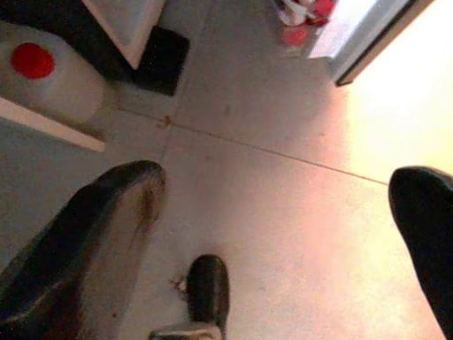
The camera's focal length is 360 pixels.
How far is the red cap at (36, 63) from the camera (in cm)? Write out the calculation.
Real size ≈ 5.0 cm
Edges: (13, 52), (51, 71)
Apparent size = √((51 − 13)² + (71 − 52)²) = 42 px
Distance = focal length × real size / apparent size = 360 × 5.0 / 42 = 42.9 cm
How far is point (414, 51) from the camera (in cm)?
69.1
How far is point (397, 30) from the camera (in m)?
0.42
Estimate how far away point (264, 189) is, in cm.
64.6
